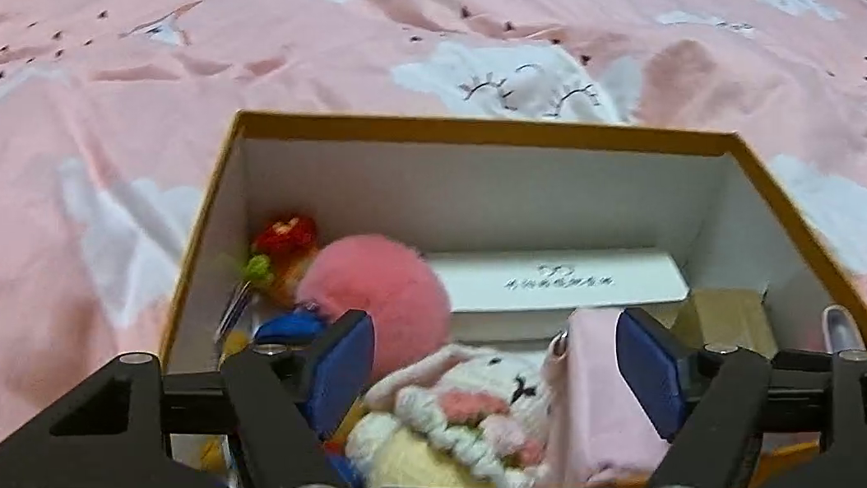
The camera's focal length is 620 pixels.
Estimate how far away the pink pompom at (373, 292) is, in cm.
30.6
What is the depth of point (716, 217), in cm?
38.1
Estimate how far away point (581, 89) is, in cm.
55.9
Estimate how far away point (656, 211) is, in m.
0.39
